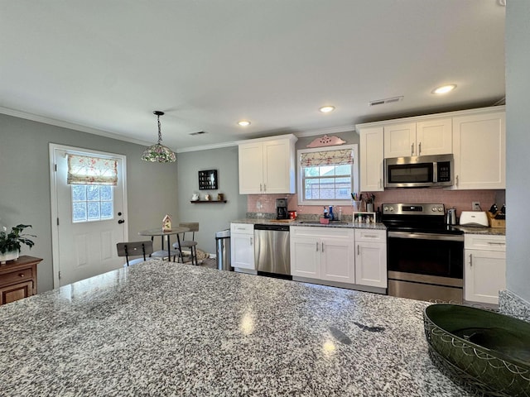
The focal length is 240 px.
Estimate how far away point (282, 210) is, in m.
4.039
